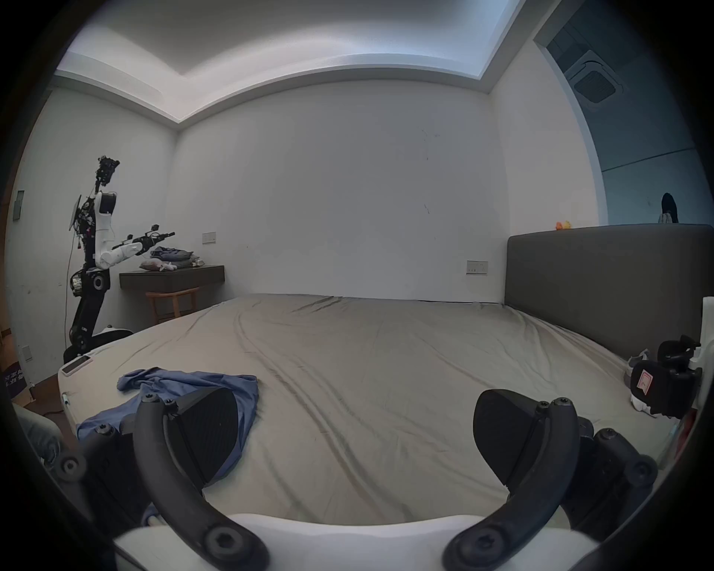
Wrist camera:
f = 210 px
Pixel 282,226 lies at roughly 1.45 metres from the camera.
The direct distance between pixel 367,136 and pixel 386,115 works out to 0.25 metres.
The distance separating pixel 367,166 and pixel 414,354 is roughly 1.27 metres.
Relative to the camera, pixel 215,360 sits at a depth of 0.52 metres.
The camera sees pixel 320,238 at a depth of 1.44 metres.
